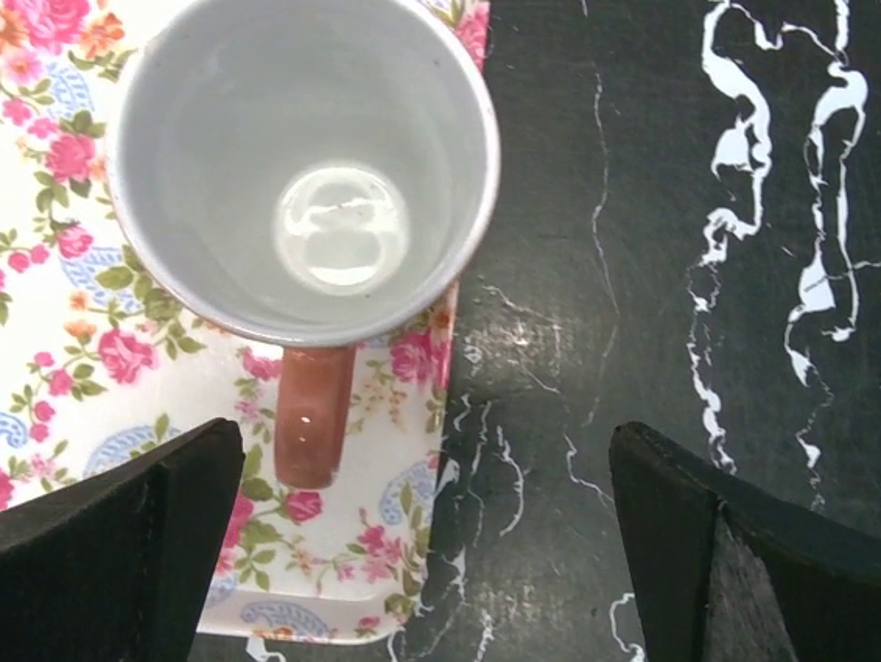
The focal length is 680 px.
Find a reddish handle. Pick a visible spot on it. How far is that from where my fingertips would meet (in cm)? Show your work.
Where the fingertips would meet: at (421, 436), depth ≈ 14.9 cm
Reddish handle: at (316, 371), depth ≈ 16.7 cm
Ahead = object depth - fingertip depth = 16.7 - 14.9 = 1.8 cm
Right of the fingertips ≈ -2.7 cm
Down from the fingertips ≈ -1.4 cm
Distance = √(ahead² + right² + down²) = √(1.8² + (-2.7)² + (-1.4)²) = 3.5 cm
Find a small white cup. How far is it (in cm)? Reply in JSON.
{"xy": [307, 147], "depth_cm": 21.3}
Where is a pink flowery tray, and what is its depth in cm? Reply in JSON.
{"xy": [8, 363], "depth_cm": 23.7}
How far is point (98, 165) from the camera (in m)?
0.237
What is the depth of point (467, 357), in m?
0.250
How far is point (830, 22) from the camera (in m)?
0.256
